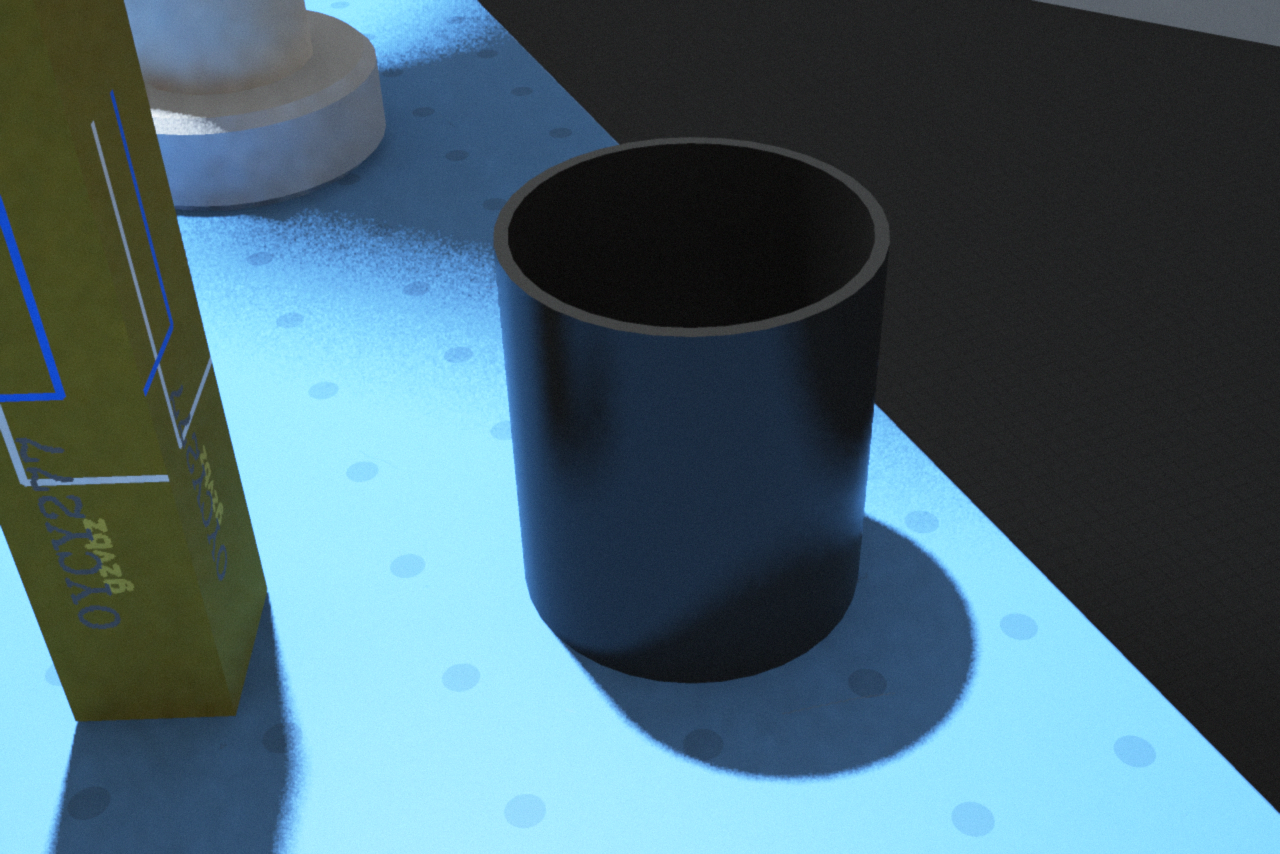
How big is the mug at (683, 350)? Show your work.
True size ≈ 12.4 cm
Edges: (660, 681), (699, 137)
Apparent size = √((699 − 660)² + (681 − 137)²) = 545 px
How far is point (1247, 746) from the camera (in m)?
1.327
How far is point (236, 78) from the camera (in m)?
0.501
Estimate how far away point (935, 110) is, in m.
2.380
